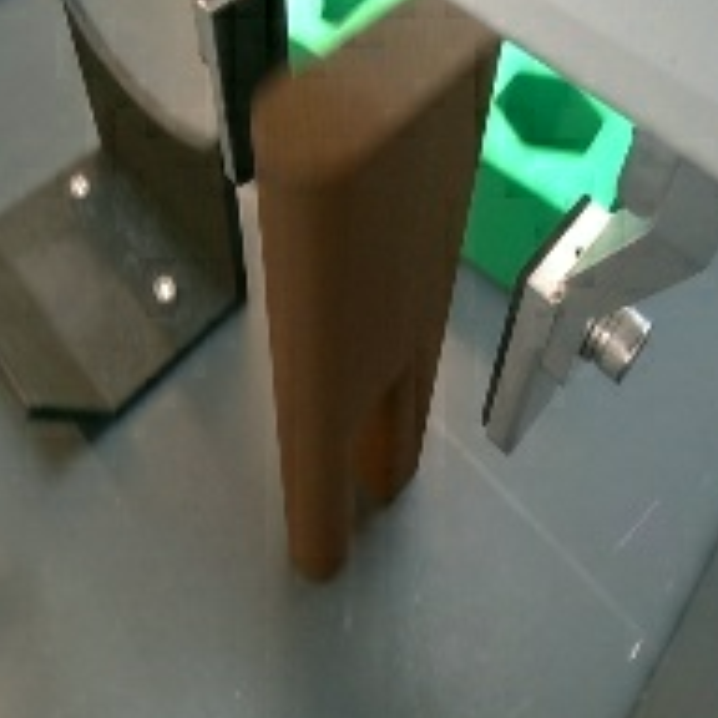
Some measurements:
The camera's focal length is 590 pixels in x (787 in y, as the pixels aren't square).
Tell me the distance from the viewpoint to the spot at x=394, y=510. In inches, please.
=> 9.4
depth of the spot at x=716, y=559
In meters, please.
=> 0.227
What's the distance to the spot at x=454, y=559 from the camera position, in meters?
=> 0.231
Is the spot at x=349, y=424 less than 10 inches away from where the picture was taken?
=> yes
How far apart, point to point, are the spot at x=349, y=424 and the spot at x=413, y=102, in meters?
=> 0.072
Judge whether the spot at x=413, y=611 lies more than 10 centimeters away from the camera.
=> yes
